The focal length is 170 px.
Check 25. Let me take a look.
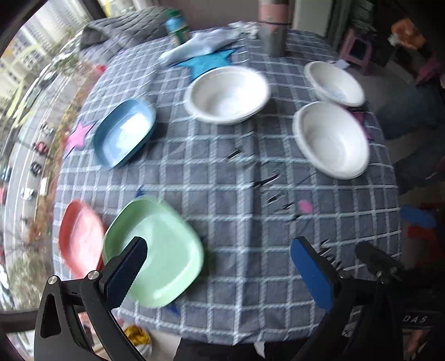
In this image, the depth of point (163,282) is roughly 204 millimetres.
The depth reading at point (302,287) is 184 millimetres.
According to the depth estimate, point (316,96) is 255 millimetres from the camera.
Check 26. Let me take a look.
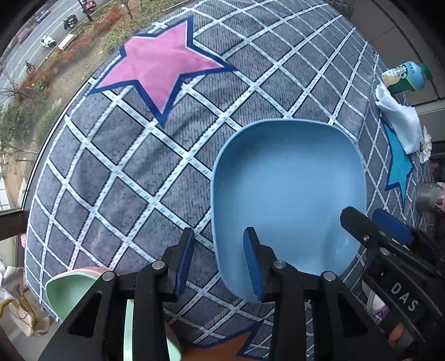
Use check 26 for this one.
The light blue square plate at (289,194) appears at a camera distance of 123 millimetres.
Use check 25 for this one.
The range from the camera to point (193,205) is 230 millimetres.
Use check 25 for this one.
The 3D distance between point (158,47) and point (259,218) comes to 542 millimetres.
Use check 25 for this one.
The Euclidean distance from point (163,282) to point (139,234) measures 76 millimetres.
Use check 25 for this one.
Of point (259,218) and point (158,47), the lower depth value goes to point (259,218).
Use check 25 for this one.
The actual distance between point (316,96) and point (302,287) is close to 330 millimetres.
